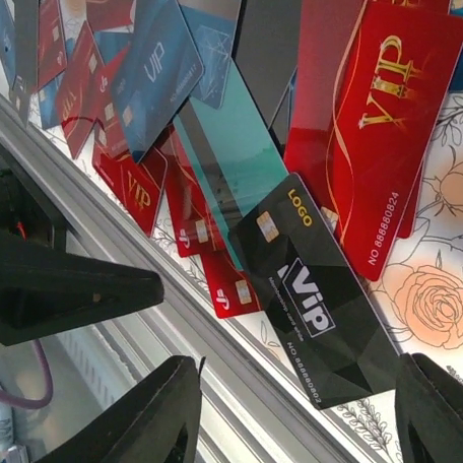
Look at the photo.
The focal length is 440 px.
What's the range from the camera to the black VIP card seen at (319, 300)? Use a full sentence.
The black VIP card seen at (319, 300) is at a depth of 16.9 centimetres.
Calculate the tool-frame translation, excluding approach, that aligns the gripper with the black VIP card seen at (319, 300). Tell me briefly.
The gripper should go 0.6 centimetres right and 2.8 centimetres down.
